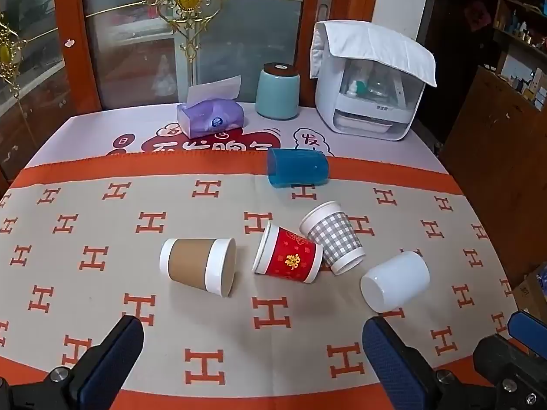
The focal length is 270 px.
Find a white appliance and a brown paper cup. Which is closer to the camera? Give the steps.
White appliance: at (372, 72), depth ≈ 48.6 cm
Brown paper cup: at (201, 264), depth ≈ 30.0 cm
Depths: 30.0 < 48.6
Closer to the camera: brown paper cup
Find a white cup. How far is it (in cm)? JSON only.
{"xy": [401, 277], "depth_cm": 30.8}
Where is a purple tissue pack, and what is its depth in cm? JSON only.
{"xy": [208, 116], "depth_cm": 53.6}
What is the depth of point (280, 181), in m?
0.450
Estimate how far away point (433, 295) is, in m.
0.352
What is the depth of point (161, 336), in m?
0.302
